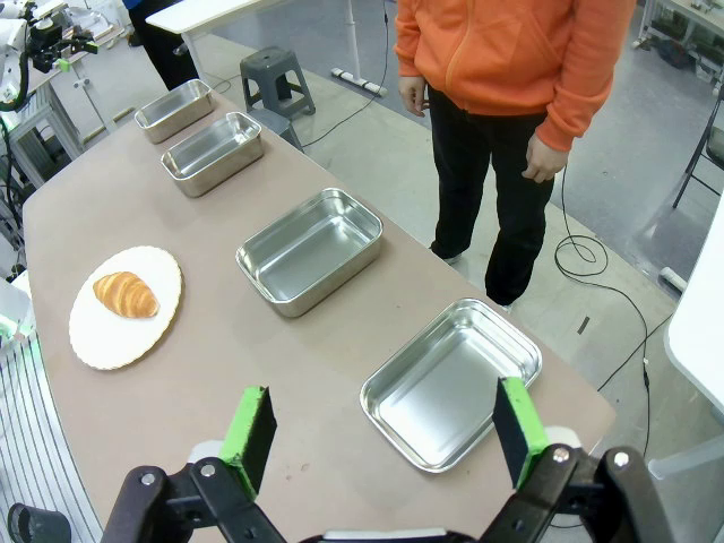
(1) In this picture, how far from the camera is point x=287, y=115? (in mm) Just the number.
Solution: 2225
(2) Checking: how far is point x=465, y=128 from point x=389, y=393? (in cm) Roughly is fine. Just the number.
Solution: 76
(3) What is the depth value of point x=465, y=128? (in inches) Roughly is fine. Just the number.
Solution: 38
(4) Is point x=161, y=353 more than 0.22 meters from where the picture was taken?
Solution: Yes
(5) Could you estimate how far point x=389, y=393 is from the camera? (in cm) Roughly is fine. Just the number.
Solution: 46
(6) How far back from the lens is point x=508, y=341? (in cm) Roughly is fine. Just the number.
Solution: 44
